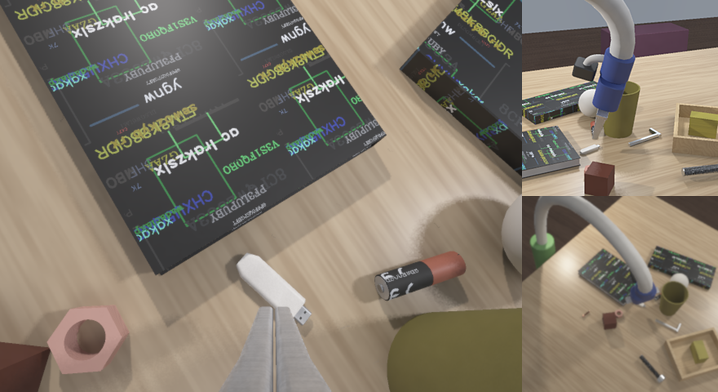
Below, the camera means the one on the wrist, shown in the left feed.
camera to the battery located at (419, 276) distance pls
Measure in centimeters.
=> 16.8 cm.
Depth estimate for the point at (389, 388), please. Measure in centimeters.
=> 16.5 cm.
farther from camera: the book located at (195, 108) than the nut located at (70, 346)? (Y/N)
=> Y.
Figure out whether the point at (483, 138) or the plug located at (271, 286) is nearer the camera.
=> The plug located at (271, 286).
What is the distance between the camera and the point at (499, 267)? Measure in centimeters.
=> 19.1 cm.
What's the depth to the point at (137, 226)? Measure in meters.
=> 0.151 m.
